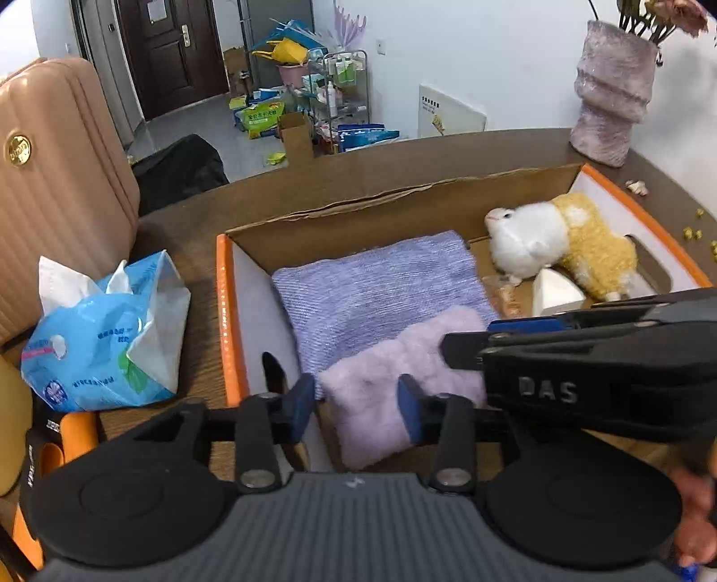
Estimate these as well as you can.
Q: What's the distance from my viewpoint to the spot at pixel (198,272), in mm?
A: 279 mm
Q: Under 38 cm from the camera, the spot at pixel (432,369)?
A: yes
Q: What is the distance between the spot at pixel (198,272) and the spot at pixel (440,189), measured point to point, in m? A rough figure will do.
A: 0.22 m
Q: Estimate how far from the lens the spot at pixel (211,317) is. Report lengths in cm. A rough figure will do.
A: 25 cm
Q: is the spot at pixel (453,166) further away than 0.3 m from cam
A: yes
